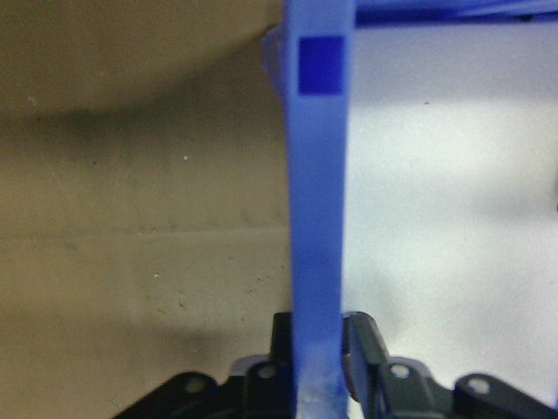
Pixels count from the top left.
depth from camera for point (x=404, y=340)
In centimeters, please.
approximately 25.6 cm
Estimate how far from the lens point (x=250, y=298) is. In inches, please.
approximately 9.8 in
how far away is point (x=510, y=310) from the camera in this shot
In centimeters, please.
approximately 25.3 cm
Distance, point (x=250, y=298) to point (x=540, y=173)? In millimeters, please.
approximately 180 mm
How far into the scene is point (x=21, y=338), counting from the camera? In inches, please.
approximately 9.8 in
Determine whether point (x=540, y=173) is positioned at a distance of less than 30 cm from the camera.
yep
